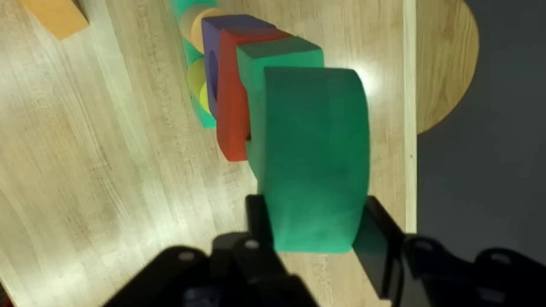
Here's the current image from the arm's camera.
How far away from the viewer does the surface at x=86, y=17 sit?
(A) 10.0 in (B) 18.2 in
B

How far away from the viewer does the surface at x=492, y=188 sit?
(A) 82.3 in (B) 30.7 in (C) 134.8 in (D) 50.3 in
A

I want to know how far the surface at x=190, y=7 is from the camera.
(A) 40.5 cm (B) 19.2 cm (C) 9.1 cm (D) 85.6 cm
A

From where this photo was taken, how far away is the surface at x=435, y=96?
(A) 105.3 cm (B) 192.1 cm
A

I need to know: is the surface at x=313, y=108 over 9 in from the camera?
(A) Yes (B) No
B

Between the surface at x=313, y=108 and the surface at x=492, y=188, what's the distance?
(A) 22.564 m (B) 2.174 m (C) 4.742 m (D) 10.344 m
B

